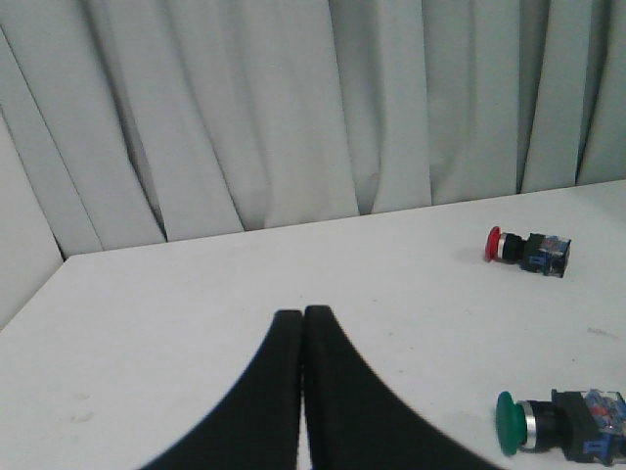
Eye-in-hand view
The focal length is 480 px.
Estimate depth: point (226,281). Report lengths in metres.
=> 0.563
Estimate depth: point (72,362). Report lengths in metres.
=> 0.466
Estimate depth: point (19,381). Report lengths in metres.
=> 0.452
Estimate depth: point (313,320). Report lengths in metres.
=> 0.103
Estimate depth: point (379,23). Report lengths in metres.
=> 0.549
